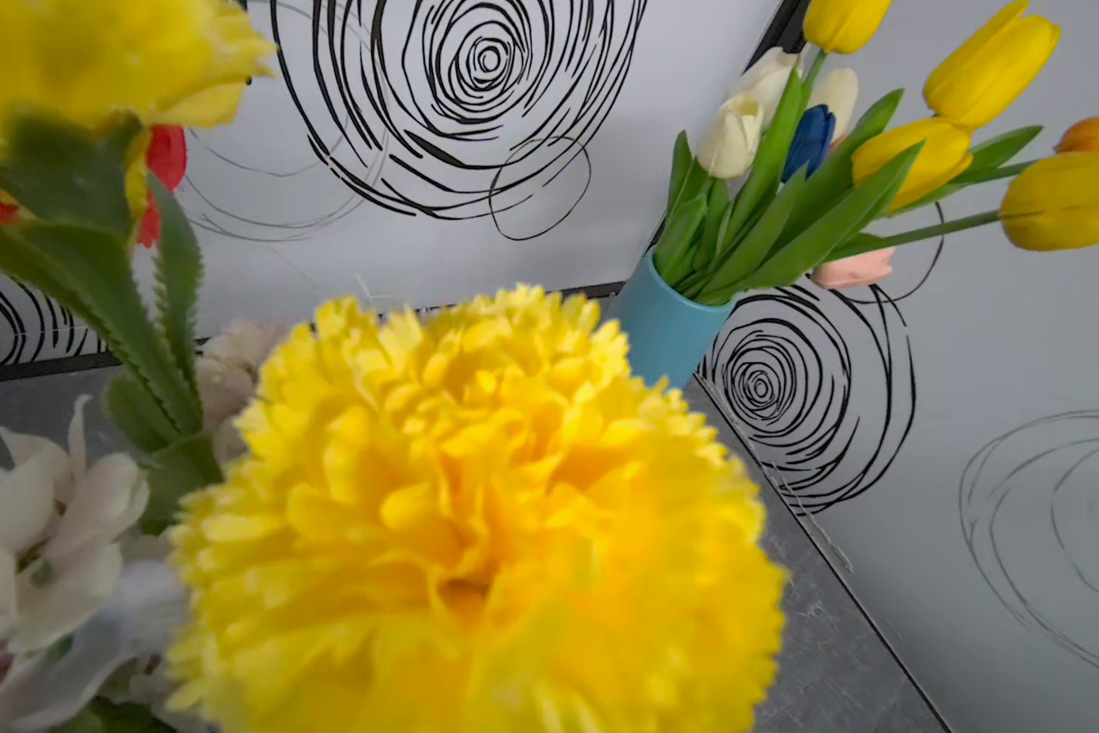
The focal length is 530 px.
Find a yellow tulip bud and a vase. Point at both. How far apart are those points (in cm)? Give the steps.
Yellow tulip bud: at (994, 66), depth ~ 23.4 cm
Vase: at (668, 326), depth ~ 37.5 cm
Gap in the image plane ~ 12.8 cm
Depth gap = 37.5 - 23.4 = 14.1 cm
Distance = sqrt(gap in the image plane**2 + depth gap**2) = sqrt(12.8**2 + 14.1**2) = 19.0 cm
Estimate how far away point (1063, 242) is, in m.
0.205
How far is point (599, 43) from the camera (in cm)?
48.0
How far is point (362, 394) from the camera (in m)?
0.062
